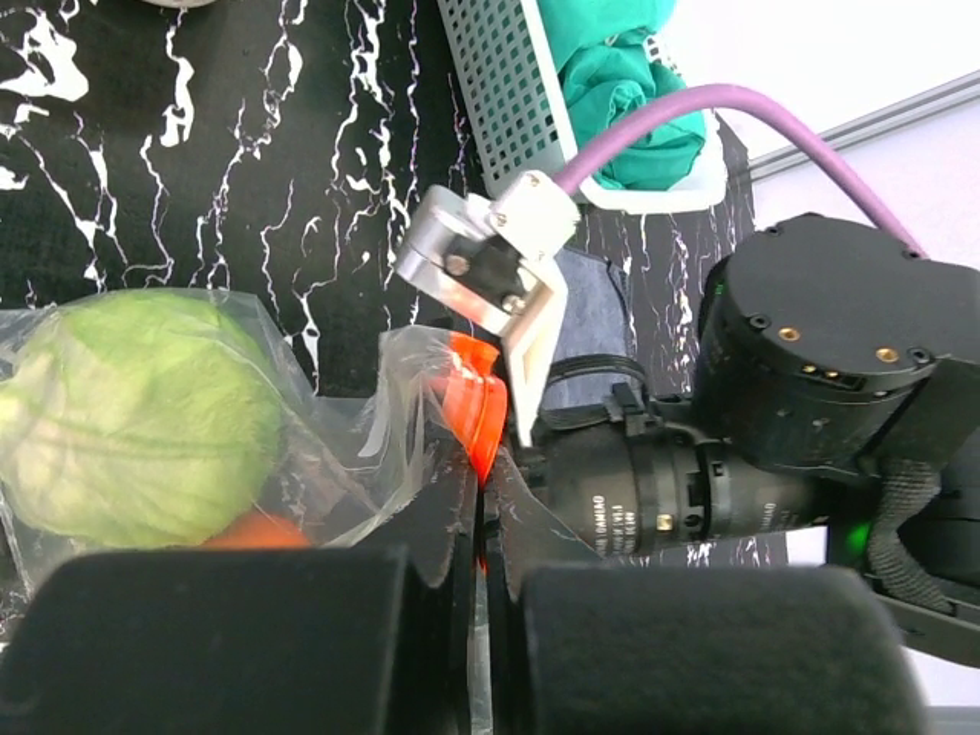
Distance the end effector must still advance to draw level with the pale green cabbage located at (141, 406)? 4.5 centimetres
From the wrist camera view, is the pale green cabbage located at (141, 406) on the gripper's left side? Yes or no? Yes
